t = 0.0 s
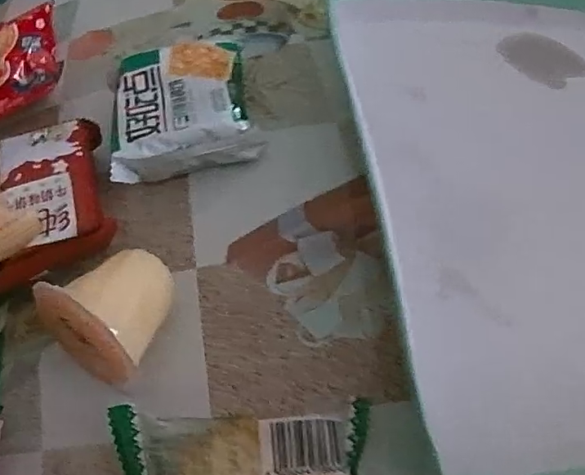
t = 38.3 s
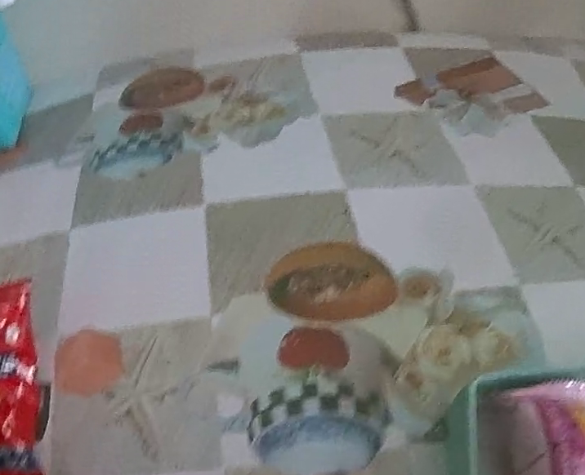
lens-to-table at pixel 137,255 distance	217 mm
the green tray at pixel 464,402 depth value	145 mm
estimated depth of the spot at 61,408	171 mm
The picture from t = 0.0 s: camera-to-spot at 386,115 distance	214 mm
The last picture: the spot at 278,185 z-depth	243 mm
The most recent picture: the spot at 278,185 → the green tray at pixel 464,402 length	137 mm
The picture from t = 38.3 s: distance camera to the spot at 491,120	280 mm
